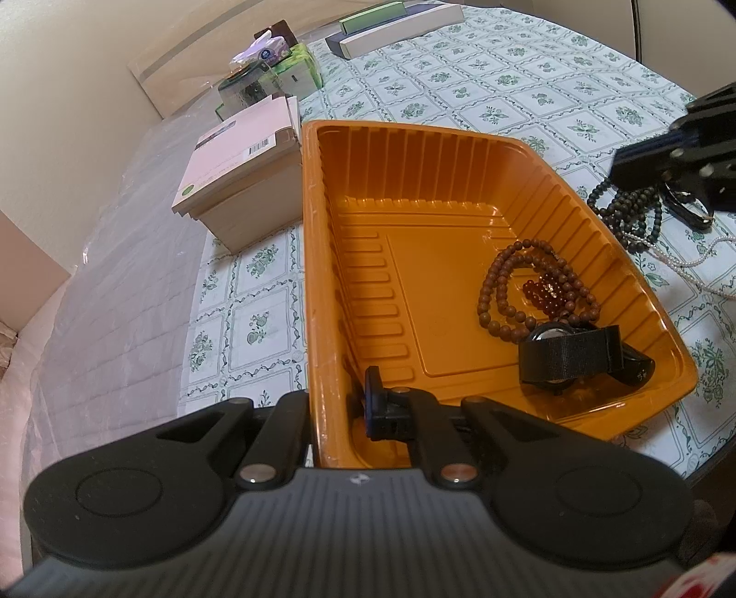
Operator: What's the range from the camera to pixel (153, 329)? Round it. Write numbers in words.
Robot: forty-two centimetres
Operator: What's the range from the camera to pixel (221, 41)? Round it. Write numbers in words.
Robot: one hundred thirty-six centimetres
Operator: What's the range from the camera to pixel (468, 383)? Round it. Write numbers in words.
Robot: nineteen centimetres
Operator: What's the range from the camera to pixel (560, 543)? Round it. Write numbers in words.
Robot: three centimetres
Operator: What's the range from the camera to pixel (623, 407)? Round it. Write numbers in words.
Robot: twelve centimetres
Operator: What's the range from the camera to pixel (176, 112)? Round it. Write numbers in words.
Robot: one hundred forty-nine centimetres
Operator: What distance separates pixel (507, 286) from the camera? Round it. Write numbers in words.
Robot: twenty-four centimetres
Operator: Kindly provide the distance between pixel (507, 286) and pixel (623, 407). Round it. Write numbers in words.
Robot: thirteen centimetres
